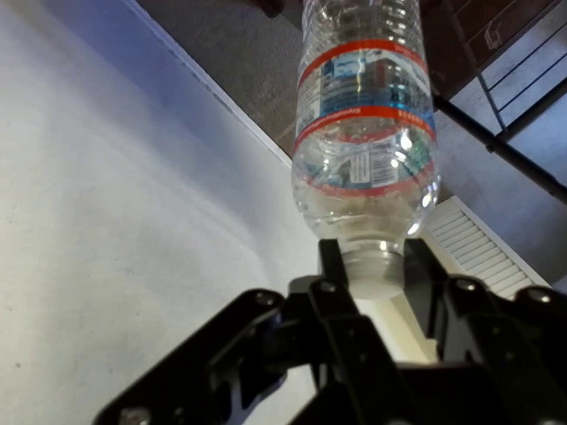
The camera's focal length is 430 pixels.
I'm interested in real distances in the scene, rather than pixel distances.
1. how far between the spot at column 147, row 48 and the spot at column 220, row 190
45.0 centimeters
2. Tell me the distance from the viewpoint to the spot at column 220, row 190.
67.4 centimeters
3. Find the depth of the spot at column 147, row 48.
93.2 centimeters
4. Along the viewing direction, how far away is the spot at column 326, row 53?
19.8 centimeters
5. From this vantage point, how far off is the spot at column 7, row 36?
44.9 centimeters
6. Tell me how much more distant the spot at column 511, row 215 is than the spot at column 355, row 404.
213.5 centimeters
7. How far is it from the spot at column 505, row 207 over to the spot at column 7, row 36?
219.7 centimeters
